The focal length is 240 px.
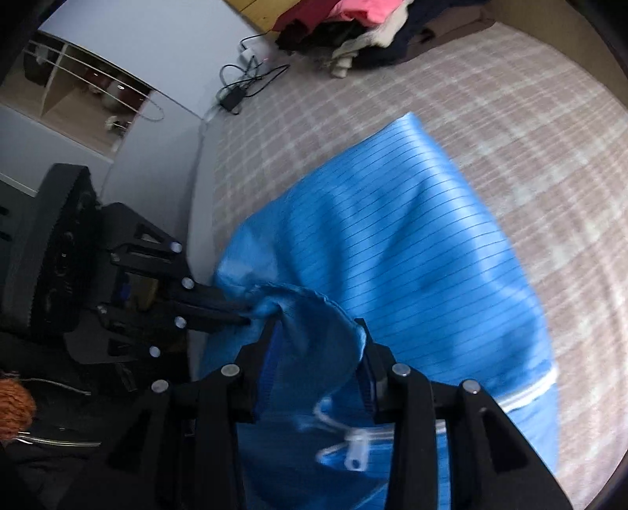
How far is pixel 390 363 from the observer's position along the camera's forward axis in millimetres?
87

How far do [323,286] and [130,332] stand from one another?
140 millimetres

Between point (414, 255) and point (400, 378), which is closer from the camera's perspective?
point (400, 378)

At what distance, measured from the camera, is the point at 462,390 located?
0.210ft

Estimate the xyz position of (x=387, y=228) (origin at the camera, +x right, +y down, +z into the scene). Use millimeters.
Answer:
(44, -16, 141)

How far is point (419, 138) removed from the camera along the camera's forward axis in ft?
0.47

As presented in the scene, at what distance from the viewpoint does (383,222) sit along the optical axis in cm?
14.3

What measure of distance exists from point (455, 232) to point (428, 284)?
3.2 centimetres

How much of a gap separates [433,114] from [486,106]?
64 mm

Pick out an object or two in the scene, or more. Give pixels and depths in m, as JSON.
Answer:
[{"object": "blue garment", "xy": [376, 243], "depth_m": 0.142}]

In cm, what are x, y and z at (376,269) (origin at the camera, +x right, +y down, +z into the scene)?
(3.6, 0.9, 13.9)

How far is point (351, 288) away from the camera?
0.14 metres

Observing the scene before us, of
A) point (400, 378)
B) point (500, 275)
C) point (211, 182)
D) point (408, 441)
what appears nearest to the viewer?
point (408, 441)

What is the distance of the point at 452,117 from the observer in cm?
19.3

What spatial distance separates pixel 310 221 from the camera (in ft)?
0.56

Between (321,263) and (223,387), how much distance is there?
104 mm

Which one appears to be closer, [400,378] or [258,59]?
[400,378]

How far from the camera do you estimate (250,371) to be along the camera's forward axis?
0.08m
